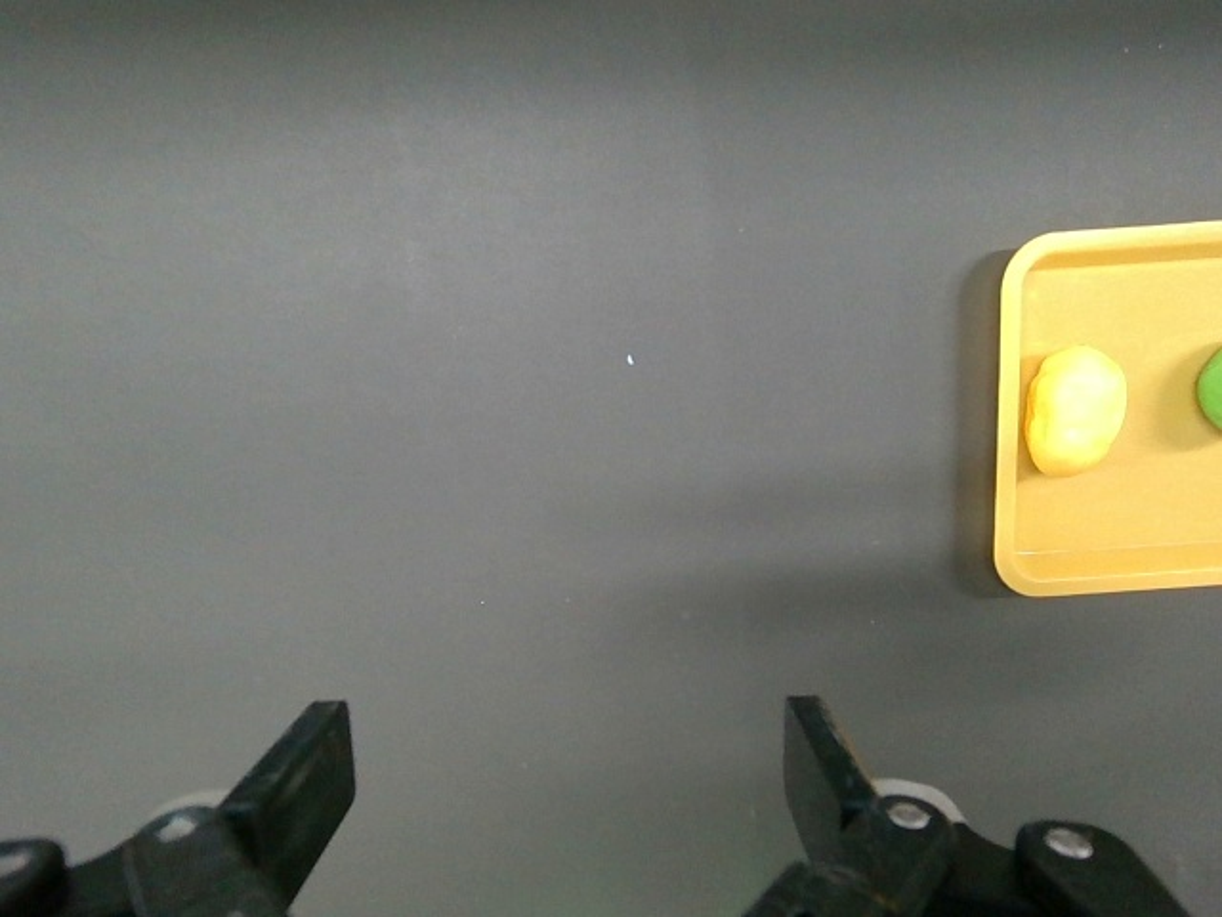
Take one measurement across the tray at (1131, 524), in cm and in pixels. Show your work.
Real span ≈ 25.9 cm
Edge pixels: (1108, 230), (1108, 591)
Span in the image = 591 - 230 = 361 px
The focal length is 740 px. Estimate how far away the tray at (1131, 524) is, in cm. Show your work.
Depth = focal length · real span / span in the image = 740 · 25.9 / 361 = 53.1 cm
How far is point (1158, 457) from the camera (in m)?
0.545
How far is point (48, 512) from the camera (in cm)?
55.7
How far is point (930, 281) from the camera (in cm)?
52.8
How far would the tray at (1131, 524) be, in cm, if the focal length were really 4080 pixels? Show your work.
Depth = focal length · real span / span in the image = 4080 · 25.9 / 361 = 292.7 cm
